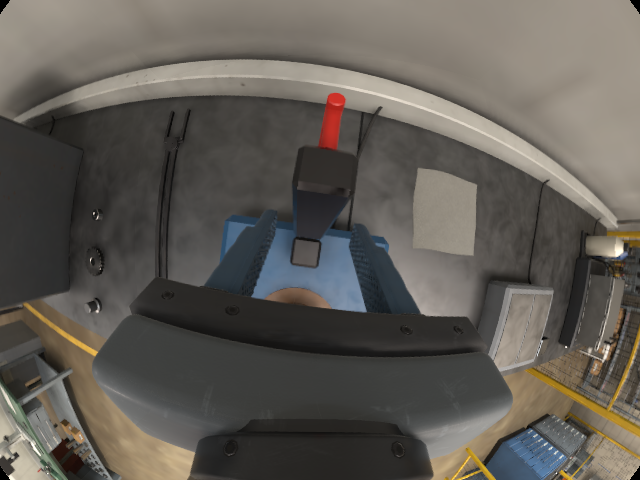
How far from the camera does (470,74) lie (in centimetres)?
31.2

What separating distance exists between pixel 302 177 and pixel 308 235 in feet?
0.522

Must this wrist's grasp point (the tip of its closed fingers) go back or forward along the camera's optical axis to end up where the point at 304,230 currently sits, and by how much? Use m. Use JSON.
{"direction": "forward", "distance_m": 0.059}

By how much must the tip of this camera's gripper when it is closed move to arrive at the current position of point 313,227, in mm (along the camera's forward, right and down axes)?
(37, -2, -3)

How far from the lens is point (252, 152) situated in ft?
1.463

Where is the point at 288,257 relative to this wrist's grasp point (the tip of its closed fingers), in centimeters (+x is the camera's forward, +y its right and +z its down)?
(15.9, -4.4, 3.7)

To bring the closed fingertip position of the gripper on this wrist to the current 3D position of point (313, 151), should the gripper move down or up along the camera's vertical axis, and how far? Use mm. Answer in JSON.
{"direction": "up", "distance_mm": 47}

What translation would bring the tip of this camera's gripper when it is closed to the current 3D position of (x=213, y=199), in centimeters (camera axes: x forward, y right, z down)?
(23.4, -21.1, -7.3)

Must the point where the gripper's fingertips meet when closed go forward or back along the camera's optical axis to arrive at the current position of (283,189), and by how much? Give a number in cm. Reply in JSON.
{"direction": "forward", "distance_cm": 24.5}

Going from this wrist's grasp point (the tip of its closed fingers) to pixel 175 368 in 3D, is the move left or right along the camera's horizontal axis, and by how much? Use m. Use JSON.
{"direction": "left", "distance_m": 0.030}

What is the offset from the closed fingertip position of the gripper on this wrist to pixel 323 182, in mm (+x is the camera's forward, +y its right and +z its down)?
(-67, 7, -25)

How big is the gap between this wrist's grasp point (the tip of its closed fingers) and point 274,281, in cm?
18.8

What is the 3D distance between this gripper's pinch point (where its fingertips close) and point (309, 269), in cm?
17.2

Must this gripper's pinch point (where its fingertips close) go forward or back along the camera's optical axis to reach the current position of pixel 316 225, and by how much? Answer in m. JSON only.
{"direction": "forward", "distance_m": 0.026}

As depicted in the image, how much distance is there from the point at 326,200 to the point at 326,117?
0.063 meters

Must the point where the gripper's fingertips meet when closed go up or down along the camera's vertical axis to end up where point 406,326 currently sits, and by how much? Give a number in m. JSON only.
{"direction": "down", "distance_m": 0.040}

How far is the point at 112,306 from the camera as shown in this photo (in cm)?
42.3

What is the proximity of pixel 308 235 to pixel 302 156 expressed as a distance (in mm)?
160

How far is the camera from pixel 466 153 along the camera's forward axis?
0.484 meters

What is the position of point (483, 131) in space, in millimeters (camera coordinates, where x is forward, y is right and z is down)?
(404, 368, -244)
